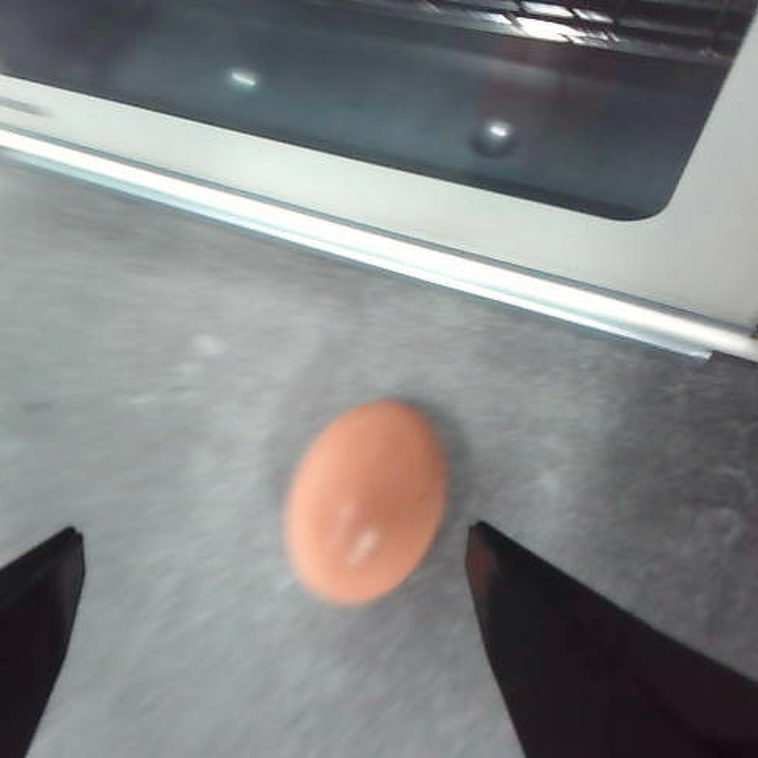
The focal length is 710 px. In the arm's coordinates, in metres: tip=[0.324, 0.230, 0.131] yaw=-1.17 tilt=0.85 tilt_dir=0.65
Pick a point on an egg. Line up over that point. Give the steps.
Egg: pixel (368, 499)
Going straight down, the gripper lands at: (368, 618)
Error right in the image ≈ 0.006 m
Error up in the image ≈ 0.026 m
Image right, in the arm's axes = (cos(yaw), sin(yaw)) = (cos(-1.17), sin(-1.17)) = (0.390, -0.921)
Image up, in the arm's axes = (-sin(yaw), cos(yaw)) = (0.921, 0.390)
Move = error right × image right + error up × image up = 0.006 × (0.390, -0.921) + 0.026 × (0.921, 0.390) = (0.026, 0.005) m
Goal = tip + move = (0.324, 0.230) + (0.026, 0.005) = (0.350, 0.235) m
Length of the move = √(0.026² + 0.005²) = 0.026 m
Lined up to begin with (within 0.02 m)? 0.026 ≥ 0.02, so no
